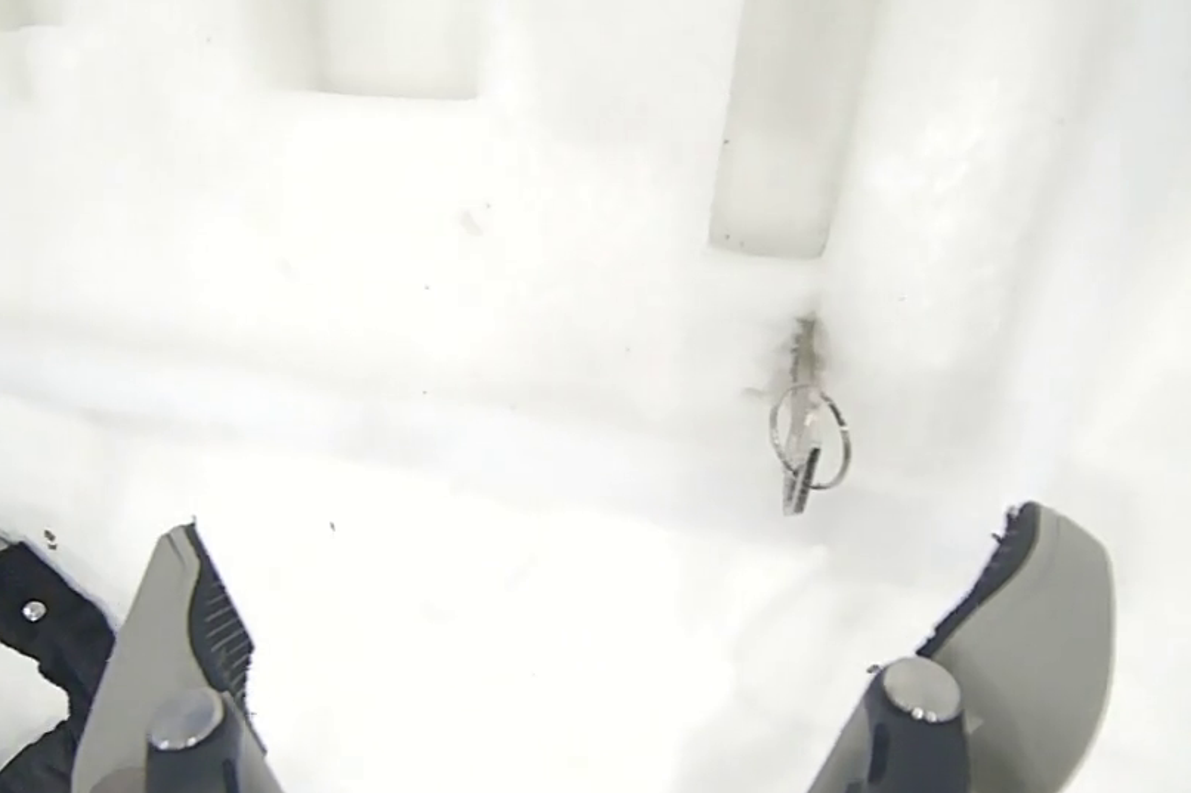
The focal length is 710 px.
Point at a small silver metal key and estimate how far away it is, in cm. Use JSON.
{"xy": [795, 436], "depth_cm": 14.7}
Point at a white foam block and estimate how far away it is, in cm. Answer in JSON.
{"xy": [543, 260], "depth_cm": 14.5}
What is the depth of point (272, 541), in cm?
24.6
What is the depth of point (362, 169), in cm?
14.6
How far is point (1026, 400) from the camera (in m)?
0.129
